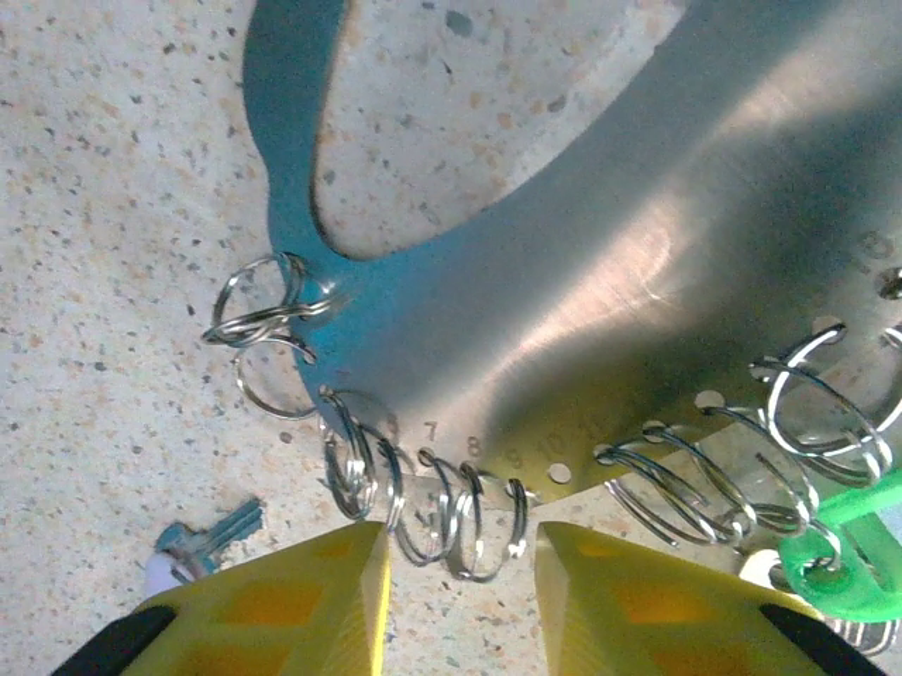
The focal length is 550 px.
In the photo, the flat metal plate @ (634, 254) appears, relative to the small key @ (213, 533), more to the right.
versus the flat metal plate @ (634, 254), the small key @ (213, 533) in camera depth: farther
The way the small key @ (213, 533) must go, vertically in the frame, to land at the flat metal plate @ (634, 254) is up.
